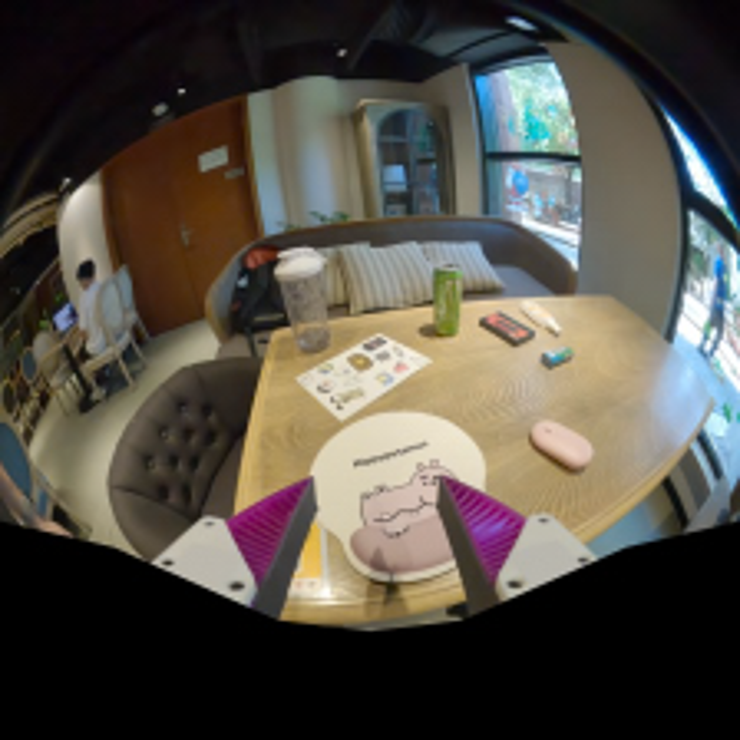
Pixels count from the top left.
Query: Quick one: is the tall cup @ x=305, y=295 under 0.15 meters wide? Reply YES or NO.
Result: YES
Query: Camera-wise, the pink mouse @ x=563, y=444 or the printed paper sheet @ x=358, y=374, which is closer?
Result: pink mouse
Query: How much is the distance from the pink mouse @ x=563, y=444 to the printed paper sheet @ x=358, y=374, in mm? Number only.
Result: 367
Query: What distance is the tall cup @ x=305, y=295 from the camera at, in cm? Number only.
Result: 52.4
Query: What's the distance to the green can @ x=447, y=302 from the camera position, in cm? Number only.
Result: 56.1
